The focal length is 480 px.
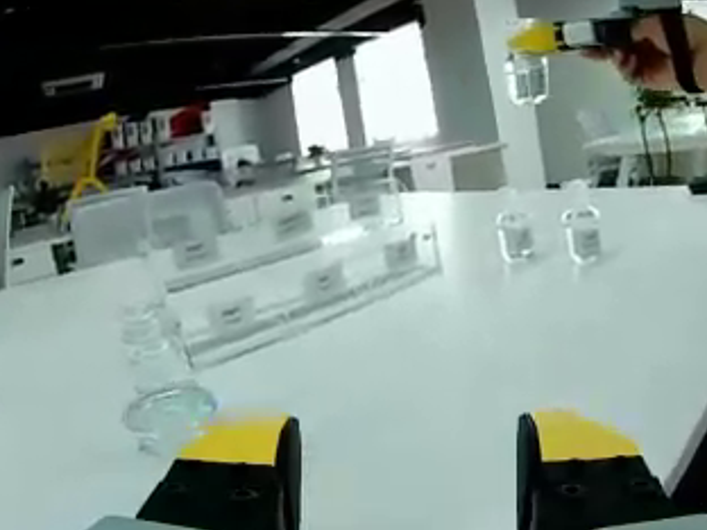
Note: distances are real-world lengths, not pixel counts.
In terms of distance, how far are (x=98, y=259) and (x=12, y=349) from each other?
0.643 meters

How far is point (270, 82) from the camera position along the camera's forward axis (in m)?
5.696

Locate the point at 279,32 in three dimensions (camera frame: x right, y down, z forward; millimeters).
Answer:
(-918, -2668, 5074)

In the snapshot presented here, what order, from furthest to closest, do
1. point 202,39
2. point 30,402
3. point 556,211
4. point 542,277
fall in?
point 202,39 > point 556,211 > point 542,277 > point 30,402

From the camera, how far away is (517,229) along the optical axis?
0.552 metres

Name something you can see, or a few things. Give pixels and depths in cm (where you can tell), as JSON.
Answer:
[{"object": "bottle", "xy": [526, 78], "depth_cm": 43.9}, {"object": "clear tiered reagent rack", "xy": [311, 279]}, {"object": "white table", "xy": [413, 358], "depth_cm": 37.7}]

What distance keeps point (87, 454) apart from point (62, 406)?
104 mm

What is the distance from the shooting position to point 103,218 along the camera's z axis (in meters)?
1.141

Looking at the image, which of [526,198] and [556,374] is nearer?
[556,374]

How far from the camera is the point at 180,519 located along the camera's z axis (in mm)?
74

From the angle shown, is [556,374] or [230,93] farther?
[230,93]

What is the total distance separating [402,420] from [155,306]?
0.177 metres

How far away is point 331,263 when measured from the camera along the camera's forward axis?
0.523m

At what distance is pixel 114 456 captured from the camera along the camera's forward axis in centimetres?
28.6

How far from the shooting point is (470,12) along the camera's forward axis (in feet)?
13.322

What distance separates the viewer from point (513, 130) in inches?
170.56

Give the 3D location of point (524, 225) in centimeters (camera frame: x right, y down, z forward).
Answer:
(20.7, -4.5, 55.4)

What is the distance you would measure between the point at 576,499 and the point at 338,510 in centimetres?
17.7
